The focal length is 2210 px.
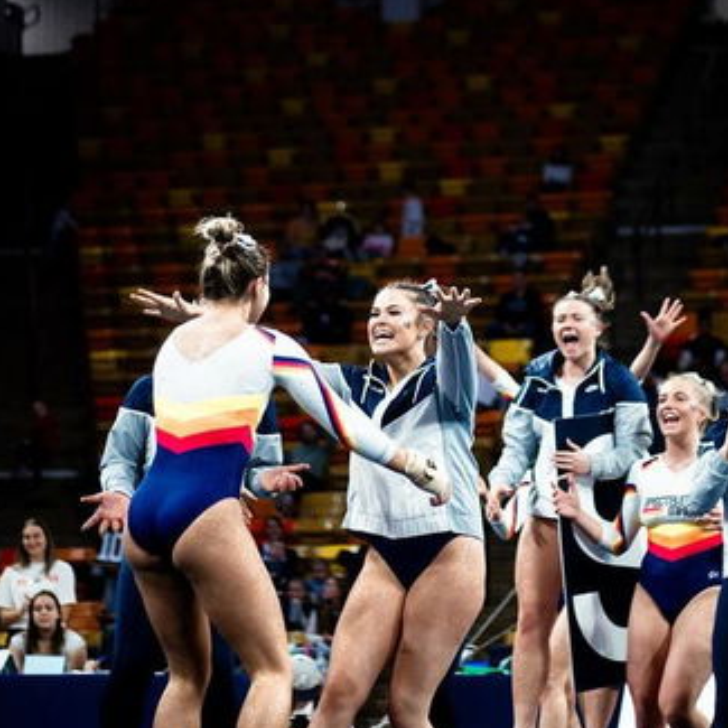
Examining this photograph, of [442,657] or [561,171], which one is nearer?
[442,657]

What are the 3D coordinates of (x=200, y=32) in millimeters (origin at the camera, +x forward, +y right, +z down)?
(26521, -1953, -3964)

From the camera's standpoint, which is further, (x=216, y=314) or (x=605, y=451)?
(x=605, y=451)

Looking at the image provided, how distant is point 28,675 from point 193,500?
5.64 metres

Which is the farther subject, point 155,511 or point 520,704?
point 520,704

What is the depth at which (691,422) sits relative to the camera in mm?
8117

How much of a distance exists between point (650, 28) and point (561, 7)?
1241 mm

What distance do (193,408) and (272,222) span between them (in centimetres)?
1652

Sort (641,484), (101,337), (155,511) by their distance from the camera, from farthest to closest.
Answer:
(101,337)
(641,484)
(155,511)

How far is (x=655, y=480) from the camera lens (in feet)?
26.9

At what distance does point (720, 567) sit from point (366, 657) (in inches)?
75.7

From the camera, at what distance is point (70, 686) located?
11372mm

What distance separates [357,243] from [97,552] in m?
4.39

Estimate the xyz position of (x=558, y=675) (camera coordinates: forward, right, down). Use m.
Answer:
(8.99, 0.79, 1.27)

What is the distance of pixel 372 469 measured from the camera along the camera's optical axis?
6562 millimetres

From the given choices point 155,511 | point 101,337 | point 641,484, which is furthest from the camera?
point 101,337

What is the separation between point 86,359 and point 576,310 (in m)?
14.0

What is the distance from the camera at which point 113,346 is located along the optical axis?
21346 millimetres

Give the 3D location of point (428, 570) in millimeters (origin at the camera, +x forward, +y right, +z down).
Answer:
(6485, 190, 603)

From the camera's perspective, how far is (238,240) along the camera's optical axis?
21.0ft

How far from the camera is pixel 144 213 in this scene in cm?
2308

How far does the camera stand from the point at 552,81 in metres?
24.2

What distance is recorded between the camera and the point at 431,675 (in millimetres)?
6385
